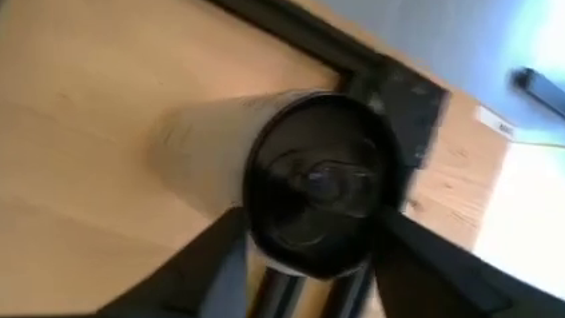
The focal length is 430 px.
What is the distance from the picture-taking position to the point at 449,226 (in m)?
0.35

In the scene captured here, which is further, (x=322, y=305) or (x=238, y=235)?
(x=322, y=305)

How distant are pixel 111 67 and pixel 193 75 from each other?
0.05 metres

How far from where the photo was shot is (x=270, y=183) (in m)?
0.12

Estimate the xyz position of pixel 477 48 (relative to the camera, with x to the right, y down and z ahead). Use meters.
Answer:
(0.618, -0.350, 1.400)

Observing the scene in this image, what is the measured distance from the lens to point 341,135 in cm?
12.8

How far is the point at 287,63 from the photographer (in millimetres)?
286

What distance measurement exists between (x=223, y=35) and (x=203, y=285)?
8.80 inches

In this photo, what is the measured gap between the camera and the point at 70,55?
9.16 inches

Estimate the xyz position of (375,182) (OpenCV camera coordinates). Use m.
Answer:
(0.027, 0.007, 0.128)

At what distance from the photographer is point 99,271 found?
0.25 m

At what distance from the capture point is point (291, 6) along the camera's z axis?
26.4cm

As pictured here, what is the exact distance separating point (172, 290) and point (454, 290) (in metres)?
0.04

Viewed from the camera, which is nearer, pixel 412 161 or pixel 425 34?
pixel 412 161

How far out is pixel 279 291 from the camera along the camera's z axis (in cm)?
28.5

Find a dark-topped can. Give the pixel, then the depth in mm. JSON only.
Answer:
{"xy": [306, 181], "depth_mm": 120}

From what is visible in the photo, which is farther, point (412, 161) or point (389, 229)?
point (412, 161)

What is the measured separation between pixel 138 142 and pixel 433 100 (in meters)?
0.20
